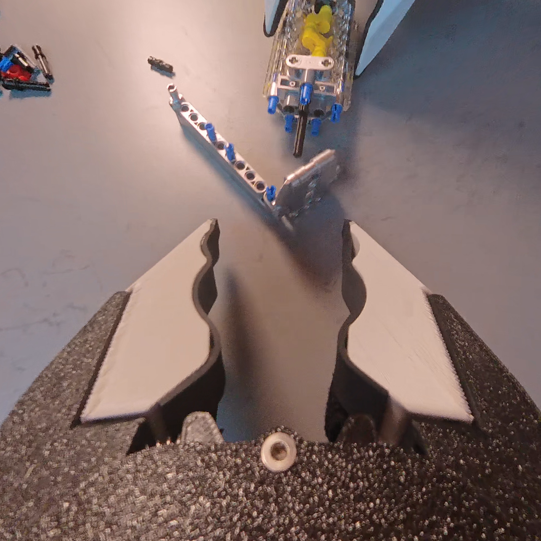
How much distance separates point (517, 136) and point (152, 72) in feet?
0.768

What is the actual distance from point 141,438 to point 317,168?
11.8cm

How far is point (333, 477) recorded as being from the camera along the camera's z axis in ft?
0.164

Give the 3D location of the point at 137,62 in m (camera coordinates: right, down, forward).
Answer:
(-0.084, -0.135, 0.196)

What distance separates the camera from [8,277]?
16.5 cm

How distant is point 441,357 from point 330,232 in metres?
0.106

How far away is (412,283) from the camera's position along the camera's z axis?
9.6 centimetres

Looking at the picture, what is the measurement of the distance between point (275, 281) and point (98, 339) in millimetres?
96

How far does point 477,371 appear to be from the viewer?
0.069 m

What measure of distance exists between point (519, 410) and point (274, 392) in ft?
0.347

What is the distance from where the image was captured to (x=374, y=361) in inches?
2.85

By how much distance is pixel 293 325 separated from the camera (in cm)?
15.8

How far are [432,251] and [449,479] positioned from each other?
0.455 feet

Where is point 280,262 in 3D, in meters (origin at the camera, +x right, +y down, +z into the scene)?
(0.006, -0.005, 0.165)

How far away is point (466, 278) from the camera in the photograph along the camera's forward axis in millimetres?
161

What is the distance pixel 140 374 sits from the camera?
0.072 meters

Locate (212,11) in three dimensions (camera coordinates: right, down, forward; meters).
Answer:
(-0.039, -0.179, 0.206)

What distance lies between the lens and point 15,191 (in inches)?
6.95
